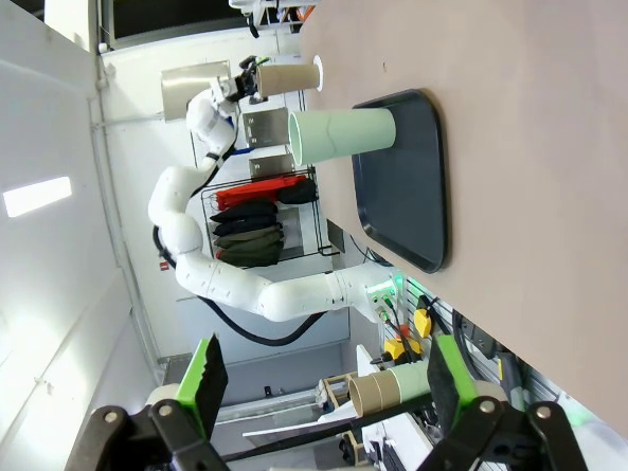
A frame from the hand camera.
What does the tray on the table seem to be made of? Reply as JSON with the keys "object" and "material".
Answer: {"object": "tray", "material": "plastic"}
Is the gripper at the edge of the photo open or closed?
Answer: It is open.
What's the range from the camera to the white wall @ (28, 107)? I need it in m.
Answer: roughly 2.13 meters
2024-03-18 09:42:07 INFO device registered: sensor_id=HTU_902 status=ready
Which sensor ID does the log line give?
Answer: The log line gives the sensor ID HTU_902.
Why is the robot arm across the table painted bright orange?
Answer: The robot arm across the table is actually white, not orange.
